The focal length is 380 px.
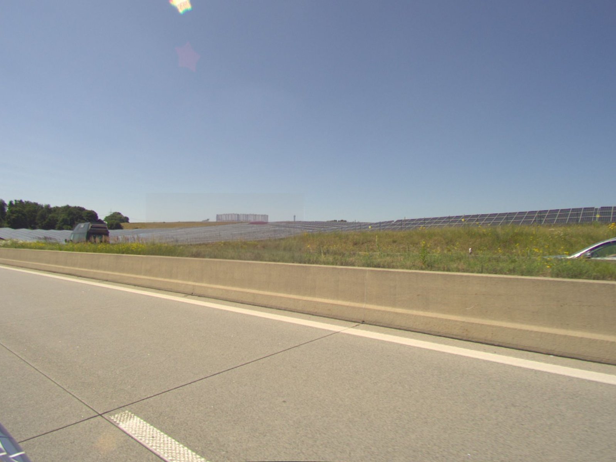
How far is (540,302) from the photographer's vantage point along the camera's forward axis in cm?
499

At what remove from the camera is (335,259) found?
9355mm

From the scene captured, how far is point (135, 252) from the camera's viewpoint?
40.4 feet

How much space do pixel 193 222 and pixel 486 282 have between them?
2960 cm

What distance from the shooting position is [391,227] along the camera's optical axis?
1391 inches

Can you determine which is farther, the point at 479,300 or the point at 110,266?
the point at 110,266

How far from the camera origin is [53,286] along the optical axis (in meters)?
11.6

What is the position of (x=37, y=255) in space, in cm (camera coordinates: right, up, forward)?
(-1291, -111, 1775)

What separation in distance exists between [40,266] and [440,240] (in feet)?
87.1

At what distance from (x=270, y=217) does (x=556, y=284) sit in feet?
74.2

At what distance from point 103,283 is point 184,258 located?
3930mm

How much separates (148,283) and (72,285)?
3063 millimetres

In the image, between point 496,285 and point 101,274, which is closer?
point 496,285

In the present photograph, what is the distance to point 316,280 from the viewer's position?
7176 millimetres

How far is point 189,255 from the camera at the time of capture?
10.4 m

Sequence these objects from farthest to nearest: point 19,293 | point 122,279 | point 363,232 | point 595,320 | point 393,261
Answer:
point 363,232
point 122,279
point 19,293
point 393,261
point 595,320

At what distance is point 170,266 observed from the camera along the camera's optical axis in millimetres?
10373

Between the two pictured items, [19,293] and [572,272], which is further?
[19,293]

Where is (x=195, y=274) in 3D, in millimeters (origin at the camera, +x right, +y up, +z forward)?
(-2853, -1071, 9607)

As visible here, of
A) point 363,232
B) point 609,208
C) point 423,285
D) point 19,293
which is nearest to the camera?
point 423,285

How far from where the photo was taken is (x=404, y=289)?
6.14 m

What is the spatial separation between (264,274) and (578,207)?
48.4 m

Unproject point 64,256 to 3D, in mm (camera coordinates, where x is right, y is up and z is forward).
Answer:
(-10101, -1040, 15475)
